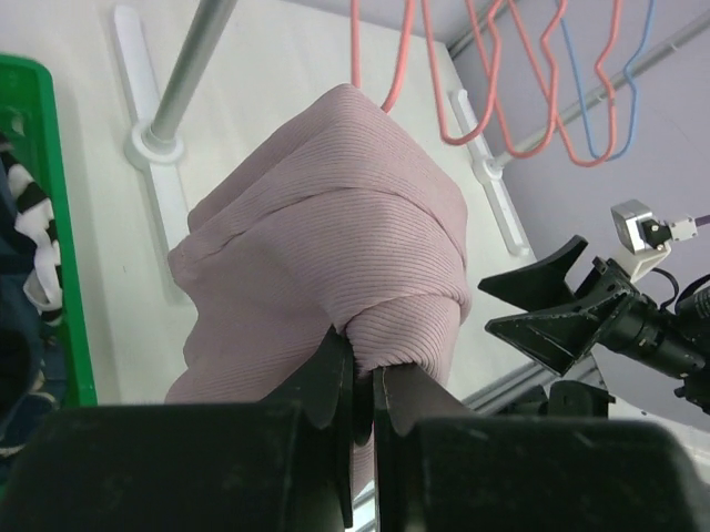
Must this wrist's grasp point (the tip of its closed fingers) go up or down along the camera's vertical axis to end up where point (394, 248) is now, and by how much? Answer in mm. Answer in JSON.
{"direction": "up", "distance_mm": 24}

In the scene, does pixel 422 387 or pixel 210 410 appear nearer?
pixel 210 410

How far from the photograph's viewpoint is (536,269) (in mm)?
477

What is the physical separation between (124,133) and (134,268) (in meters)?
0.161

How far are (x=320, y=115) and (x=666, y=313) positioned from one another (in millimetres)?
414

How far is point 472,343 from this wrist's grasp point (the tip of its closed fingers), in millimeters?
586

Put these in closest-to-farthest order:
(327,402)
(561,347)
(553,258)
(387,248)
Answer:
(327,402) → (387,248) → (561,347) → (553,258)

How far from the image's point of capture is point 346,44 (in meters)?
0.764

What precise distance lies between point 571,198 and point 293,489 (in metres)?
0.945

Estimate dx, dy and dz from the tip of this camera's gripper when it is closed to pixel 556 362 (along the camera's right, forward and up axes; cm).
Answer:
(17.9, 24.8, -7.0)

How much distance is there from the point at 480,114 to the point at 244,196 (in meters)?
0.950

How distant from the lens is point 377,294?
0.368 feet

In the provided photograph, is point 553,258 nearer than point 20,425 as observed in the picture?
No

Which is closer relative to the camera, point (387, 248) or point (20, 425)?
point (387, 248)

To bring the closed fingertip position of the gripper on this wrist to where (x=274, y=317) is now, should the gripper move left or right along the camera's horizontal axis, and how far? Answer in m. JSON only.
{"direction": "left", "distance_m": 0.029}

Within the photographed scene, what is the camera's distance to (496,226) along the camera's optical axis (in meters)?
0.846

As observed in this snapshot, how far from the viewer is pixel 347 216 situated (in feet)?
0.403

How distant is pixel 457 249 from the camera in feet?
0.440

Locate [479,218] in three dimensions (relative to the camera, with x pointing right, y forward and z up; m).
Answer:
(0.226, 0.822, 0.091)

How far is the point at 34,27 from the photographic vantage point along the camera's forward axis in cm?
46.5

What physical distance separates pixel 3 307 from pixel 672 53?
95.2 centimetres

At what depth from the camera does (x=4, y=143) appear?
0.360m

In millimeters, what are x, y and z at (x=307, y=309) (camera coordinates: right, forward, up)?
(-16, 131, -13)

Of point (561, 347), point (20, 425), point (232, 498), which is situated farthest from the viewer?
point (561, 347)

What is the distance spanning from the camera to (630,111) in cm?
76.5

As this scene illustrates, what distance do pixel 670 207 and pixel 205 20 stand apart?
777 mm

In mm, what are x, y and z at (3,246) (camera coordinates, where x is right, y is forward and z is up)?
(-282, 339, 16)
